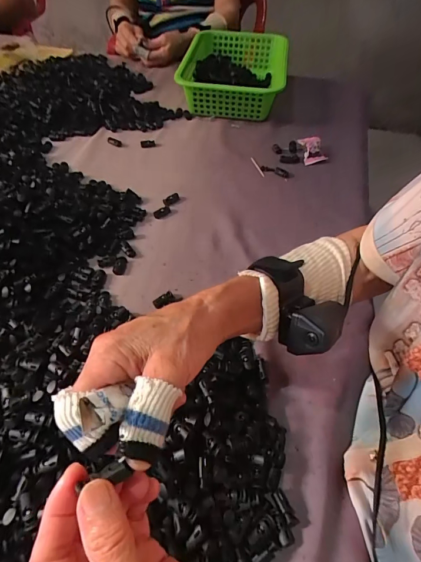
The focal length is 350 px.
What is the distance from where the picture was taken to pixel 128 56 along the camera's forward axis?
0.890 metres

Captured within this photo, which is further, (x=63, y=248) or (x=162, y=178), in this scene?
(x=162, y=178)

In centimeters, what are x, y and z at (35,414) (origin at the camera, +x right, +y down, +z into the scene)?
(-15.9, 12.1, 31.6)

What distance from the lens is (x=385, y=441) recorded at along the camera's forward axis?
0.320m

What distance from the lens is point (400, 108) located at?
1469mm

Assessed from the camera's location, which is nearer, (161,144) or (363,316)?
(363,316)

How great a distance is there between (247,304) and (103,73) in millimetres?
772

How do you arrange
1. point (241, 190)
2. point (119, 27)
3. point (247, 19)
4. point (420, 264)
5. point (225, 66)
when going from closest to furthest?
point (420, 264), point (241, 190), point (225, 66), point (119, 27), point (247, 19)

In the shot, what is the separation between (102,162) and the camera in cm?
63.5

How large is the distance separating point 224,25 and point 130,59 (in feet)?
1.192

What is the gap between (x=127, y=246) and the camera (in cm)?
50.6

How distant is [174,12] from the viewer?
1.003 metres

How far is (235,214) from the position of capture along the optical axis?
573mm

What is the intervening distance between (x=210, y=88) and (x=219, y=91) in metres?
0.019

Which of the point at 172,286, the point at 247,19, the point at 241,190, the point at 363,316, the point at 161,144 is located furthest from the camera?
the point at 247,19

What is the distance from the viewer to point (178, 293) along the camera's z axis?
463 millimetres

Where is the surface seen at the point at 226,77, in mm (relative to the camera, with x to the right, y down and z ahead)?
(36, -466, 795)

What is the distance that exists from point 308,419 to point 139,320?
0.231m

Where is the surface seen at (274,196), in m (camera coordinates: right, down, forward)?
(0.111, -0.147, 0.603)

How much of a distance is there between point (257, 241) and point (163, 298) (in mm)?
176

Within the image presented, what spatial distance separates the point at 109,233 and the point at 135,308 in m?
0.133

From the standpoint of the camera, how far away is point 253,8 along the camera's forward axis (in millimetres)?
1176

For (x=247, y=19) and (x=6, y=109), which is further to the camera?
(x=247, y=19)
